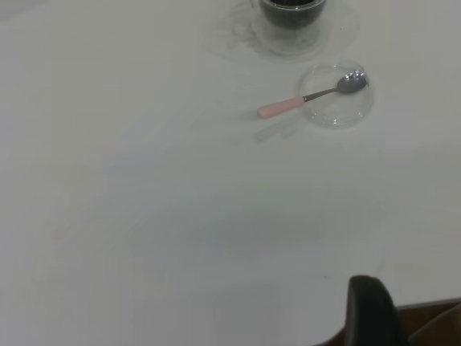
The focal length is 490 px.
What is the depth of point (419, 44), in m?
0.59
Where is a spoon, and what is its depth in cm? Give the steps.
Location: (352, 82)
Edges: (260, 116), (366, 77)
Span in pixels = √((366 - 260)² + (116 - 77)²) = 113 px
True span ≈ 13.3 cm
Distance = focal length × true span / span in pixels = 490 × 13.3 / 113 = 57.7 cm
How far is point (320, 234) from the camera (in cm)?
48.9
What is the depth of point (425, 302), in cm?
45.7
